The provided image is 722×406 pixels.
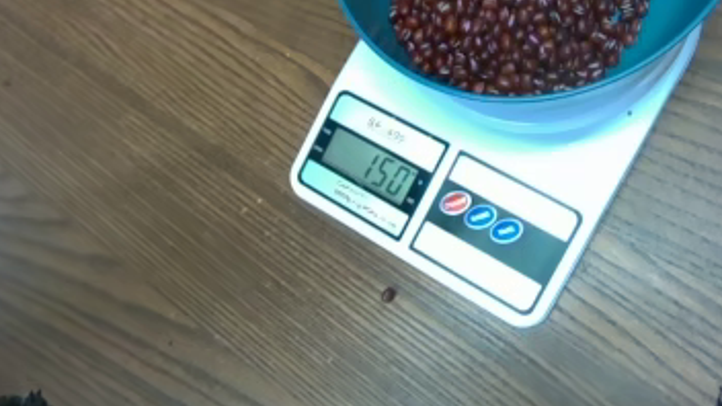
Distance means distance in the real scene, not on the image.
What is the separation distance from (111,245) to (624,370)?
300 millimetres

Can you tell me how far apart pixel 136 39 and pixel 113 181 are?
0.094m

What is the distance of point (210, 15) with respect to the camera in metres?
0.419

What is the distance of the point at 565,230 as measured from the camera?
0.309 m

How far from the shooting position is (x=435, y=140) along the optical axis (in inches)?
13.18

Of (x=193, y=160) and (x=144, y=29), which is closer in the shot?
(x=193, y=160)

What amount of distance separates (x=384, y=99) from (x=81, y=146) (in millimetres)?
212

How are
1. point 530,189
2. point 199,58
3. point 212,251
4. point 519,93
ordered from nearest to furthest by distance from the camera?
point 519,93 → point 530,189 → point 212,251 → point 199,58

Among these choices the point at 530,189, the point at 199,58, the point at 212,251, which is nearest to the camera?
the point at 530,189

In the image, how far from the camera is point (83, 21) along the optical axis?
0.452 m

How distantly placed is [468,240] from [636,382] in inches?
4.02

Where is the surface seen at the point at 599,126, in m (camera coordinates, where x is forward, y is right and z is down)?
(0.309, 0.113, -0.036)

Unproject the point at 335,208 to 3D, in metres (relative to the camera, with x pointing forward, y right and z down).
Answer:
(0.354, -0.013, 0.003)

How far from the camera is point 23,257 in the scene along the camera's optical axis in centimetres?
43.4

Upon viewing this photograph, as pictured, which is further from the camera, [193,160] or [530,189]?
[193,160]

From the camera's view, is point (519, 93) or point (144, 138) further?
point (144, 138)

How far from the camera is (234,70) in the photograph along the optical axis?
0.406 metres

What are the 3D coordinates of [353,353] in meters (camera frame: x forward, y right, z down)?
(0.353, -0.003, 0.079)

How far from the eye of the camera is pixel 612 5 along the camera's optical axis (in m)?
0.294

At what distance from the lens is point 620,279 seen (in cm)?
31.7

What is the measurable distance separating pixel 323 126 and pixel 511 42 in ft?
0.376

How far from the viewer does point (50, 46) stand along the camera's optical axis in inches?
17.99

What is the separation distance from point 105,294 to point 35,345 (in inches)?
2.30
